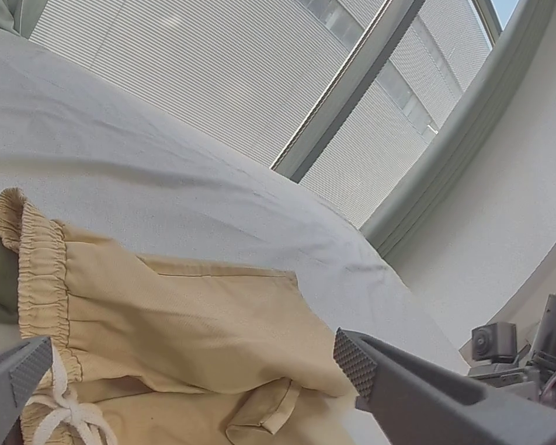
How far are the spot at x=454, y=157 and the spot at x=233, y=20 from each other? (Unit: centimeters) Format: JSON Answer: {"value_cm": 159.2}
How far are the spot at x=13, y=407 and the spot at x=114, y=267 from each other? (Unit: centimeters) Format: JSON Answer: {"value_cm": 12.7}
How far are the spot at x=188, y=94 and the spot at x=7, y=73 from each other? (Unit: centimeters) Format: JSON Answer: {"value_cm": 81.1}
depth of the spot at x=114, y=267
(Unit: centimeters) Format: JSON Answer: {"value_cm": 17.2}
